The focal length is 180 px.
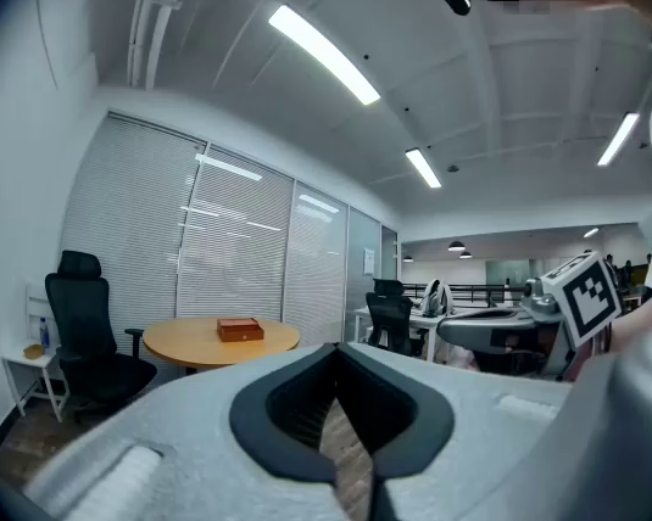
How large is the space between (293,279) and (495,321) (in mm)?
2168

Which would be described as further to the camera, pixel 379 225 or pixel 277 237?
pixel 379 225

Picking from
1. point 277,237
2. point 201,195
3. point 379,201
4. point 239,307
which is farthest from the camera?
point 379,201

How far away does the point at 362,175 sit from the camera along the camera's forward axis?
11.008 ft

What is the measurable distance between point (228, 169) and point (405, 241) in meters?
4.01

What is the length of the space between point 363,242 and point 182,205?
8.933 ft

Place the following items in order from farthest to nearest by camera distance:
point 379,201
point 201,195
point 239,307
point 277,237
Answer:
1. point 379,201
2. point 277,237
3. point 239,307
4. point 201,195

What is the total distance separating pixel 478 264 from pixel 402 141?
509.7 cm

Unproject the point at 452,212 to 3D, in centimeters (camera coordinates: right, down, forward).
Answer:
(297.0, -113.4, 366.5)

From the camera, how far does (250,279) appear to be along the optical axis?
1.86 meters

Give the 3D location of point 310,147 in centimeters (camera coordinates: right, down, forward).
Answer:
(-25.7, -166.5, 246.0)

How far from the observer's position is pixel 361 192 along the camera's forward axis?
130.27 inches

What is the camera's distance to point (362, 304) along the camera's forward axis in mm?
3170

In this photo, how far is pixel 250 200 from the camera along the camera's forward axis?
6.147 feet

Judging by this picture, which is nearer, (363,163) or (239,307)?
(239,307)

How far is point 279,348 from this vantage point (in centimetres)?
94.2

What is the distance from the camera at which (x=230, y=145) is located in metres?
1.68

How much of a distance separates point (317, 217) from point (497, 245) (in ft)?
15.88

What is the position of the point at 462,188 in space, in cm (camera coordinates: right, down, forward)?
(324.1, -174.0, 353.1)

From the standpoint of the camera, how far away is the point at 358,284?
3.12 meters

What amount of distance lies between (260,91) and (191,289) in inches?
98.66

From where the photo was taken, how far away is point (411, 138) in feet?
8.48
